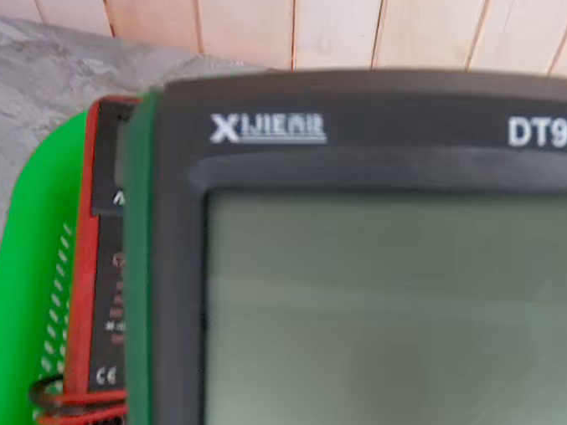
depth offset point (39, 420) relative to point (541, 261)	15.3 centimeters
farther from viewpoint point (82, 61) vs point (533, 227)	point (82, 61)
distance from camera to point (116, 421)	21.7 centimeters
closer one (point (355, 36), point (245, 217))	point (245, 217)
Euclidean distance point (355, 36) to point (39, 420)	35.1 centimeters
